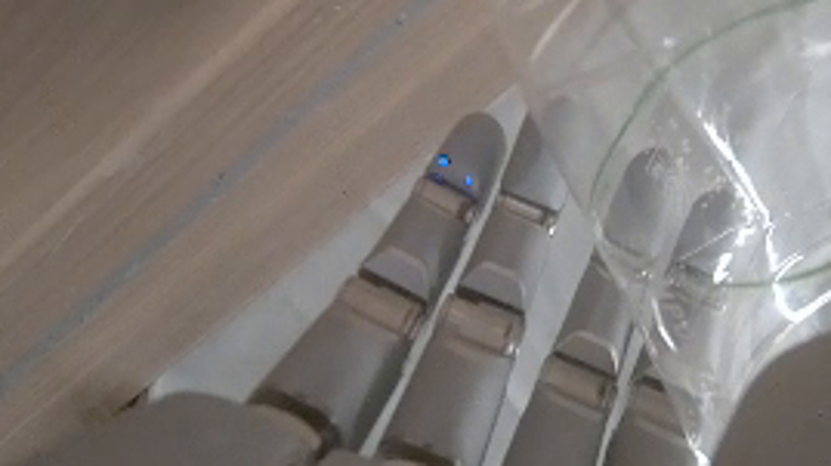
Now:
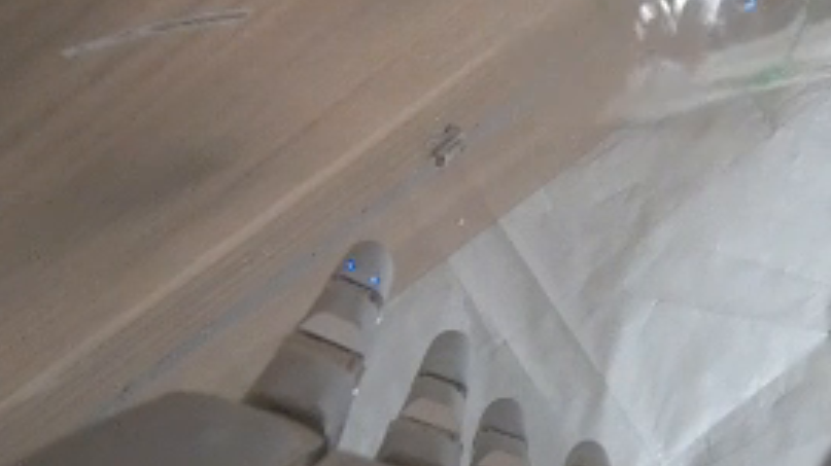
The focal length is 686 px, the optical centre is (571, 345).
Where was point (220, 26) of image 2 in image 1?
out of view
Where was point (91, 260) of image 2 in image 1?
out of view
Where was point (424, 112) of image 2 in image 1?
out of view
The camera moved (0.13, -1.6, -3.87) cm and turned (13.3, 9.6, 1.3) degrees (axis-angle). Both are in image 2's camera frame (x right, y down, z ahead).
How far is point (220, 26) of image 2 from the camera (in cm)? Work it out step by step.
Same point in image 1: out of view, so can't triangulate
Depth by eye ≈ 15.2 cm
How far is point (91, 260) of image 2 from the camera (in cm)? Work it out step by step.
Same point in image 1: out of view, so can't triangulate
Depth by eye ≈ 20.4 cm
